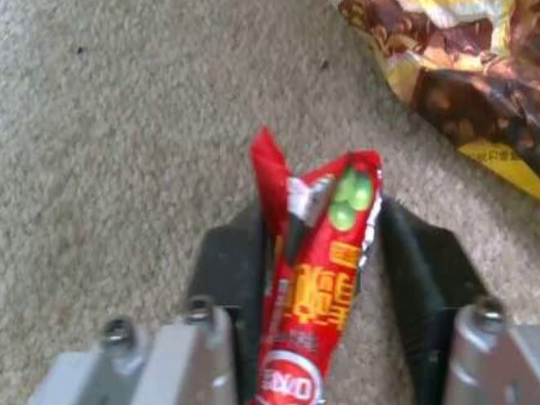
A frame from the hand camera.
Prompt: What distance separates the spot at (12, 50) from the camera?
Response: About 17.6 cm.

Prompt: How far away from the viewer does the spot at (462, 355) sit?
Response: 8.1 cm.

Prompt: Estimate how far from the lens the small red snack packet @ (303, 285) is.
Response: The small red snack packet @ (303, 285) sits about 10.7 cm away.

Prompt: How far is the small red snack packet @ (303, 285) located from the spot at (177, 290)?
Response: It's about 4.5 cm.

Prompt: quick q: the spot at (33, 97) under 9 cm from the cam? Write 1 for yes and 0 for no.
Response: 0

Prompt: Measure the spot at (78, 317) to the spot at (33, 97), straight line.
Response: Straight line: 7.8 cm.

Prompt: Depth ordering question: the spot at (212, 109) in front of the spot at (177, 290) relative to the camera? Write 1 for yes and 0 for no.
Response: 0

